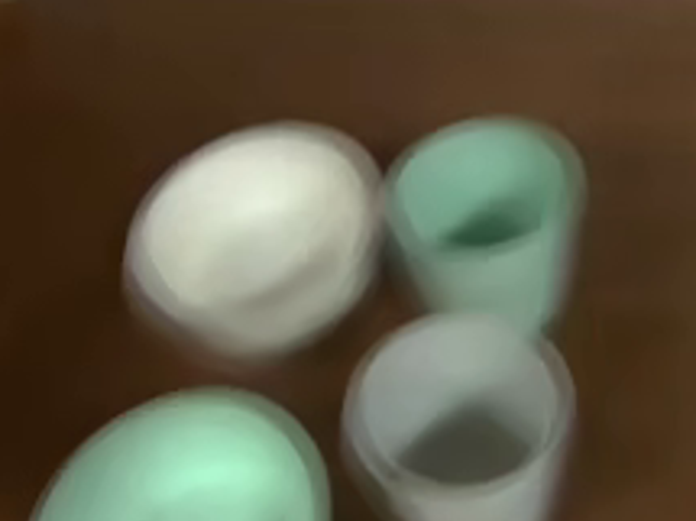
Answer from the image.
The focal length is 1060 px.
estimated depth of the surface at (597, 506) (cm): 43.8
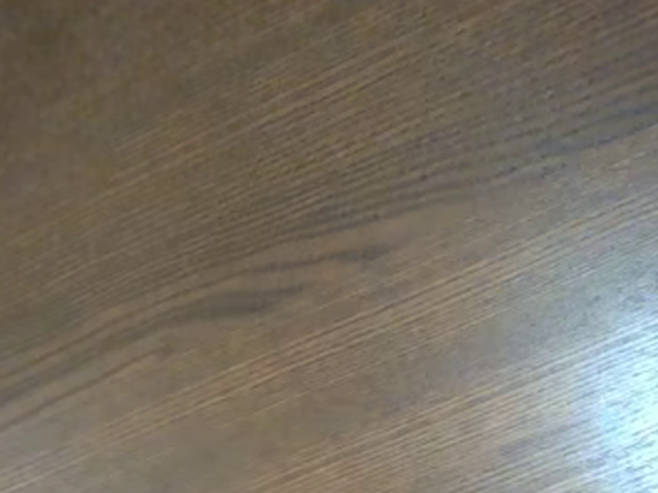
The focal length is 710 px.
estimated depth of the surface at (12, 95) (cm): 27.6
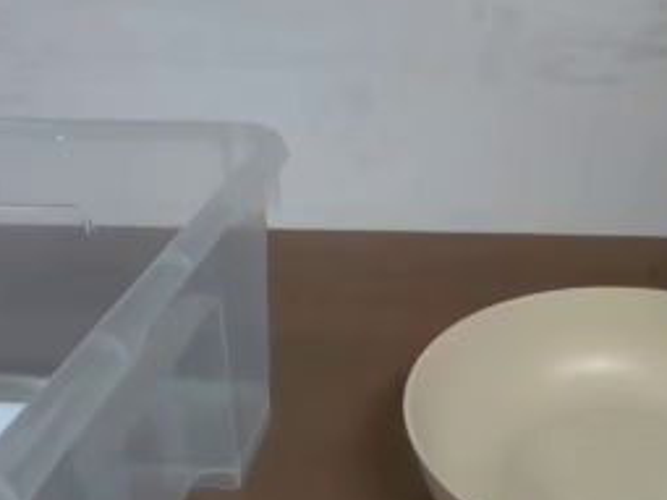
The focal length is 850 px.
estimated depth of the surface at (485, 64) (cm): 58.0
